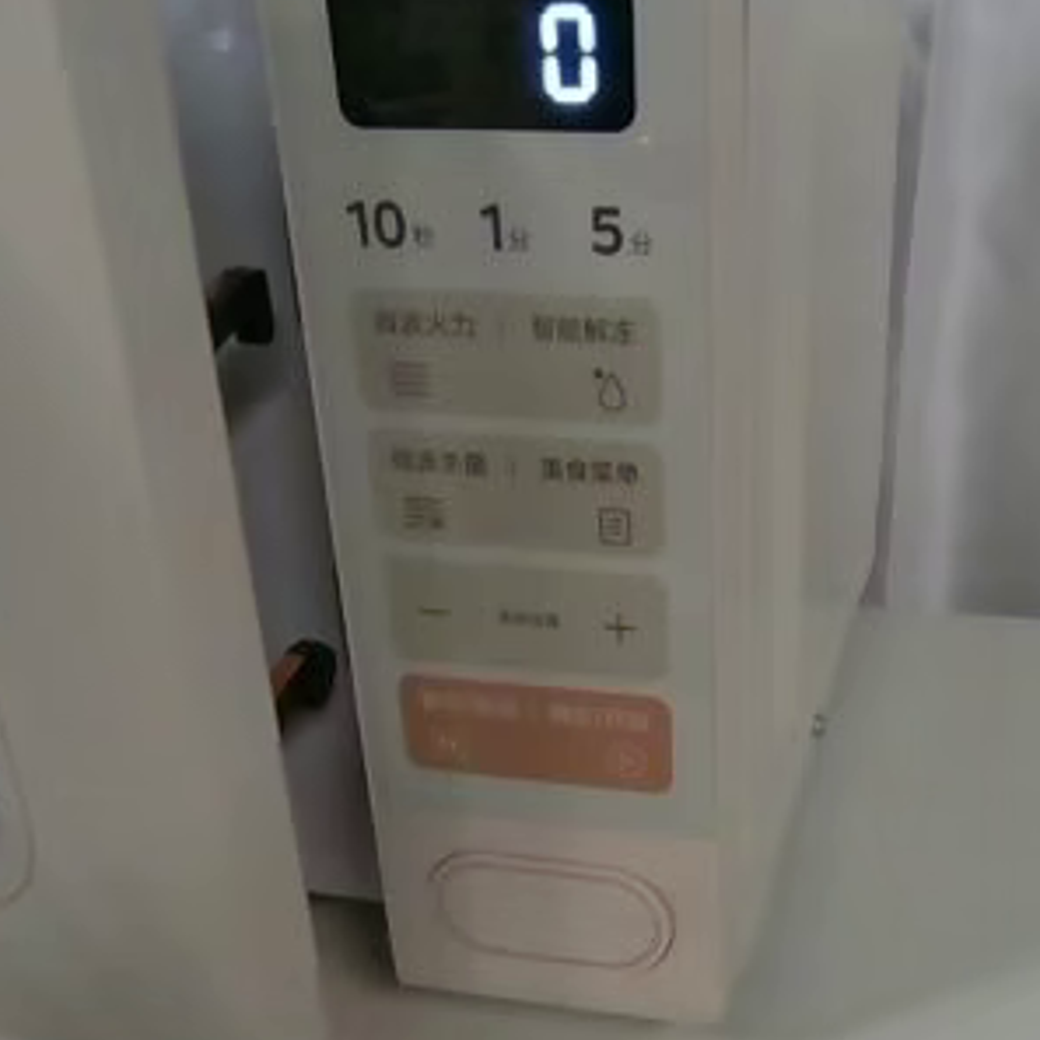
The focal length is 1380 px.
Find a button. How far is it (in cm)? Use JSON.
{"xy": [509, 905], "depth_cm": 31.6}
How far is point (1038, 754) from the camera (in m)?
0.46
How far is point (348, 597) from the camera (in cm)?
28.4
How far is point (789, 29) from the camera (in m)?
0.27
